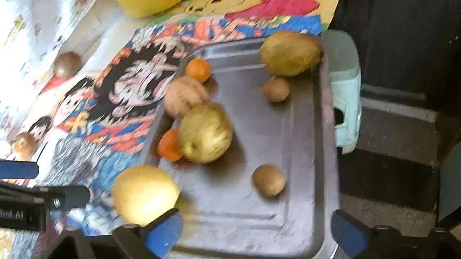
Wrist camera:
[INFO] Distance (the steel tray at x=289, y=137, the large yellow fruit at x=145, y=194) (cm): 14.7
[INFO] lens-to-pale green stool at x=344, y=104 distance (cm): 76.2
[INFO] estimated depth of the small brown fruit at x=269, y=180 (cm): 21.7
